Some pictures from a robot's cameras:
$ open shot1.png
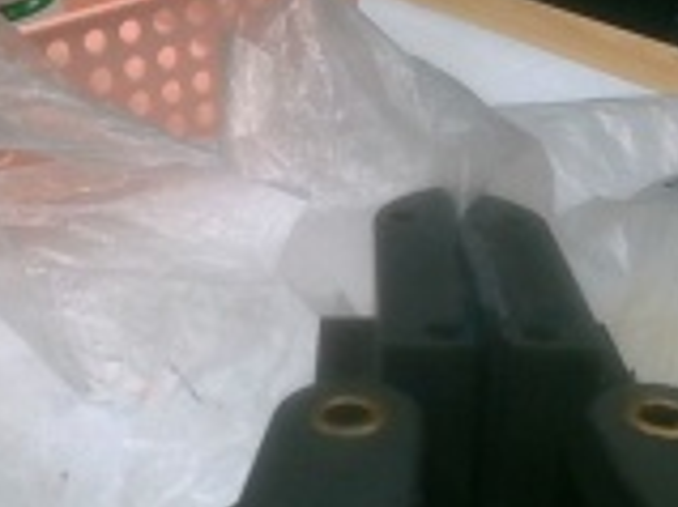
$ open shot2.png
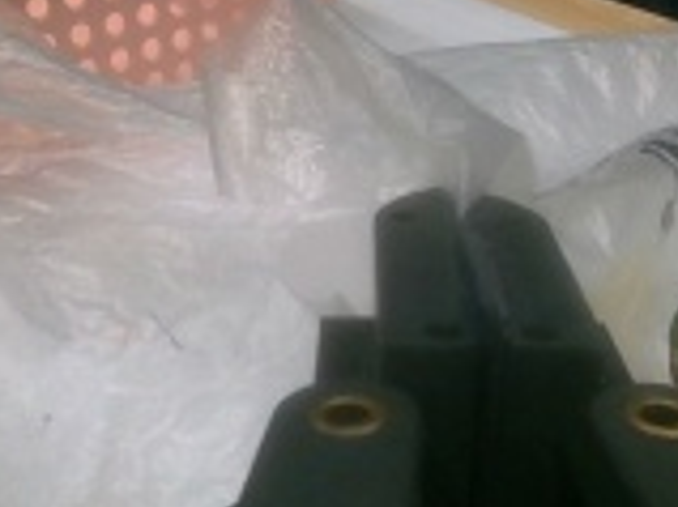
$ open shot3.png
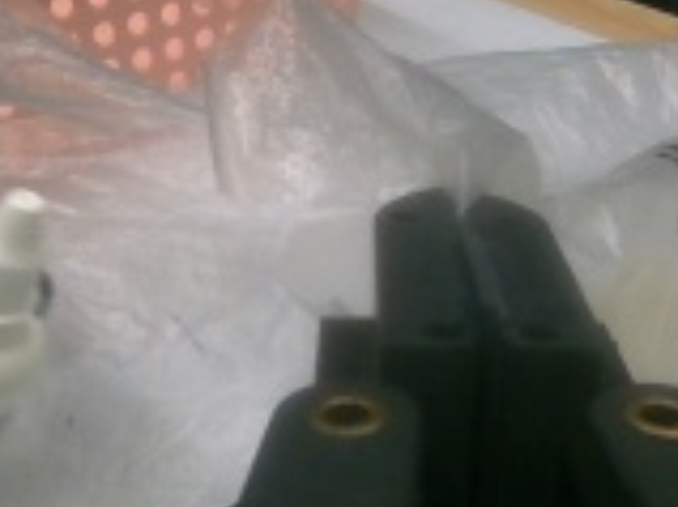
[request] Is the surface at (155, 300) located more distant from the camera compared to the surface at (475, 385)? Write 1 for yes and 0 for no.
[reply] 1
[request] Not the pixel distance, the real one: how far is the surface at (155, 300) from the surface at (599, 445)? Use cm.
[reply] Straight-line distance, the surface at (155, 300) to the surface at (599, 445): 22.6cm.
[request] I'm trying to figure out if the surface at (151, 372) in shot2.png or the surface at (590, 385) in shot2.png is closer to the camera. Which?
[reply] Looking at the surface at (151, 372) in shot2.png and the surface at (590, 385) in shot2.png, the camera sits closer to the surface at (590, 385) in shot2.png.
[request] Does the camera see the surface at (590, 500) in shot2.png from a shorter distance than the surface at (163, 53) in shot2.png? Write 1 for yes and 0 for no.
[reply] 1
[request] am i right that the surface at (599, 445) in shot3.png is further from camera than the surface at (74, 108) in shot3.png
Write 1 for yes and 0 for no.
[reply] 0
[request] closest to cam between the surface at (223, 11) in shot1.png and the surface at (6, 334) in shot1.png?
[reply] Of the surface at (223, 11) in shot1.png and the surface at (6, 334) in shot1.png, the one in front from the camera's view is the surface at (6, 334) in shot1.png.
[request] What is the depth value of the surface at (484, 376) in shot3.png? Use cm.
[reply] The distance from the camera to the surface at (484, 376) in shot3.png comes out to 8.0cm.
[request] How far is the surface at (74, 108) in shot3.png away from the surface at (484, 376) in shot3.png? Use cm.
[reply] From the surface at (74, 108) in shot3.png to the surface at (484, 376) in shot3.png it is 25.1cm.
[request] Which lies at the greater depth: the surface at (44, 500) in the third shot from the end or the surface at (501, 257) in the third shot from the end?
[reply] Looking at the surface at (44, 500) in the third shot from the end and the surface at (501, 257) in the third shot from the end, the one further back is the surface at (44, 500) in the third shot from the end.
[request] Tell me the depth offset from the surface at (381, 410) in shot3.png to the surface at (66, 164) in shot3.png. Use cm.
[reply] Measured from the camera, the surface at (66, 164) in shot3.png sits behind the surface at (381, 410) in shot3.png by 23.2cm.
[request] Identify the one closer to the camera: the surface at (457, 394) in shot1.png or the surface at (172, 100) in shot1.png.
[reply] Of the surface at (457, 394) in shot1.png and the surface at (172, 100) in shot1.png, the camera is closer to the surface at (457, 394) in shot1.png.
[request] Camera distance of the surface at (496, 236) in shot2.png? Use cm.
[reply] Measured from the camera, the surface at (496, 236) in shot2.png is 10.2cm away.
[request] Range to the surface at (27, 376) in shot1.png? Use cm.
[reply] The camera sees the surface at (27, 376) in shot1.png at a depth of 30.1cm.
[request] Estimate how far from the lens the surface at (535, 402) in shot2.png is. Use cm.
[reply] The surface at (535, 402) in shot2.png appears at a camera distance of 7.9cm.
